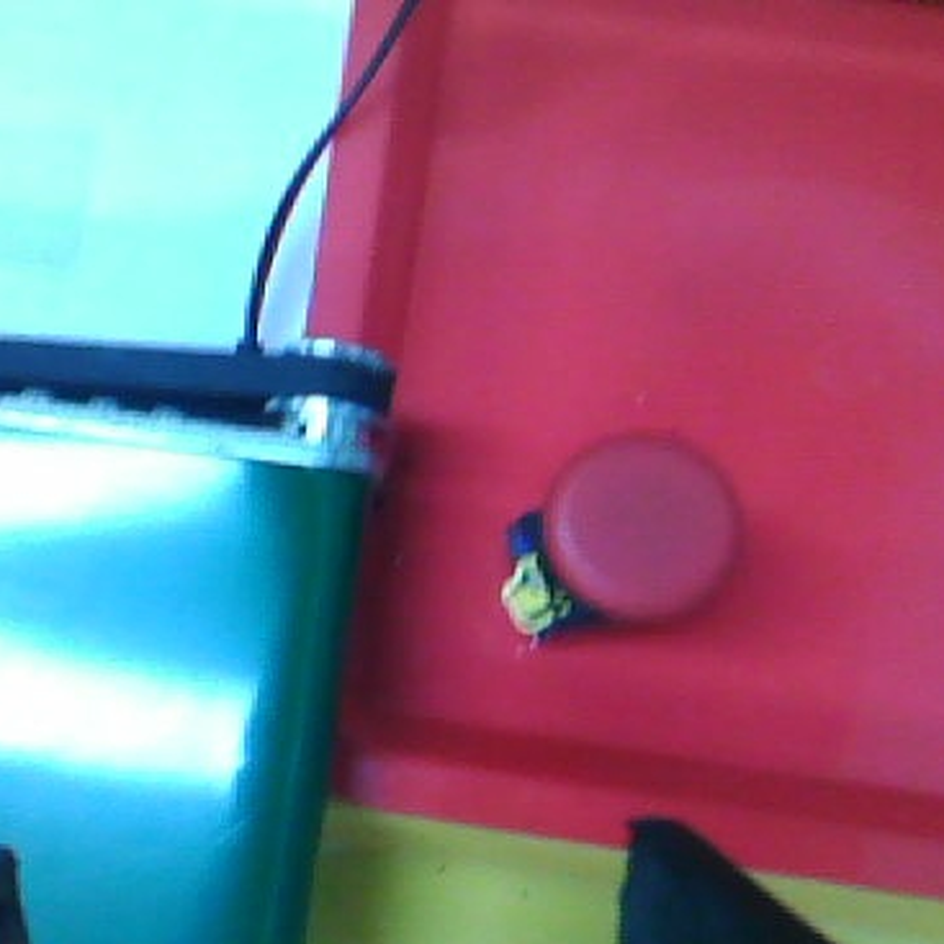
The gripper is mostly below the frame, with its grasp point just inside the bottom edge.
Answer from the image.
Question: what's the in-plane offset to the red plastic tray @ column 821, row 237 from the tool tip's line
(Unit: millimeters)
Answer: Jog 128 mm to the right and 40 mm up.

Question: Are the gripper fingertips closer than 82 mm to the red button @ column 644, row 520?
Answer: No.

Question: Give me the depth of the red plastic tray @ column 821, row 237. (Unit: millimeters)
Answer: Roughly 333 mm.

